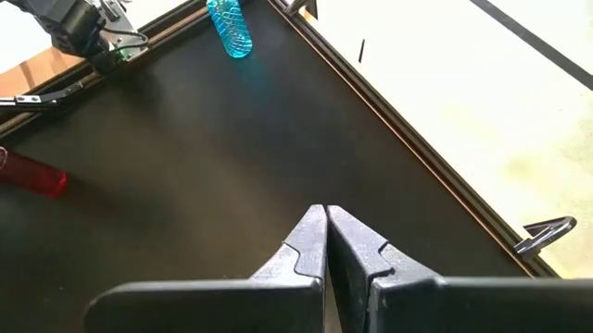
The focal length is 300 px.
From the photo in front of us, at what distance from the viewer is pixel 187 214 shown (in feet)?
1.695

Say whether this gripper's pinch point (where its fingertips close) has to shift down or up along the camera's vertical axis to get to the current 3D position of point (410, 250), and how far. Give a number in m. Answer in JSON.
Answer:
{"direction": "down", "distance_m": 0.111}

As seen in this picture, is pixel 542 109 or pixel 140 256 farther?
pixel 542 109

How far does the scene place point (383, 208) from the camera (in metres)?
0.493

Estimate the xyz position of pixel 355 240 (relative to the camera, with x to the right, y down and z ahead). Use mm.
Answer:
(13, 19, 76)

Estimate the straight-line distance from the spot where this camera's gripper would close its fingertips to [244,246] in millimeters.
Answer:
410

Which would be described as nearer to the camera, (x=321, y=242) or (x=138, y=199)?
(x=321, y=242)

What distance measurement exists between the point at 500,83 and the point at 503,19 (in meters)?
0.435

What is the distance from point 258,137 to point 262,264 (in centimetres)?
22.5

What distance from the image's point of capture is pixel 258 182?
526 mm

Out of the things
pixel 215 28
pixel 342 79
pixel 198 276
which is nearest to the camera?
pixel 198 276

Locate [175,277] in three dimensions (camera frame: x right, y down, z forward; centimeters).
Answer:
(-20.3, 17.9, 48.1)

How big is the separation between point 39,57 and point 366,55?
1418 millimetres

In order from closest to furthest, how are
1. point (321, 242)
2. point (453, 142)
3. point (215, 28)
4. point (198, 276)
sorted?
point (321, 242), point (198, 276), point (215, 28), point (453, 142)

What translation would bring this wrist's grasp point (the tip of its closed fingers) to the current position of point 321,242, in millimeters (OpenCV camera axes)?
(-6, 0, -34)

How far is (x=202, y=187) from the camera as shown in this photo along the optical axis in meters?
0.532

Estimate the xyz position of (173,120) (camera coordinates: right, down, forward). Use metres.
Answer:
(-0.251, -0.091, 0.588)

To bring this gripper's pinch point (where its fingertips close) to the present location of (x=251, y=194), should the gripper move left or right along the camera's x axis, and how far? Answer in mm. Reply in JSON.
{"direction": "left", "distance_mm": 97}

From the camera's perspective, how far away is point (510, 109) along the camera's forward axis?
1.470 m

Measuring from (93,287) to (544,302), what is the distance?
2.004 feet

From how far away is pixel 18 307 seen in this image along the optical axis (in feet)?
1.591

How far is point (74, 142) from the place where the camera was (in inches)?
23.20

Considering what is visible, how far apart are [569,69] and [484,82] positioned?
1.408ft

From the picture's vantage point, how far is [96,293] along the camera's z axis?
482mm

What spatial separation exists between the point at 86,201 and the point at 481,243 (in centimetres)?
67.6

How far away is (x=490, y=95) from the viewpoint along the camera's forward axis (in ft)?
4.941
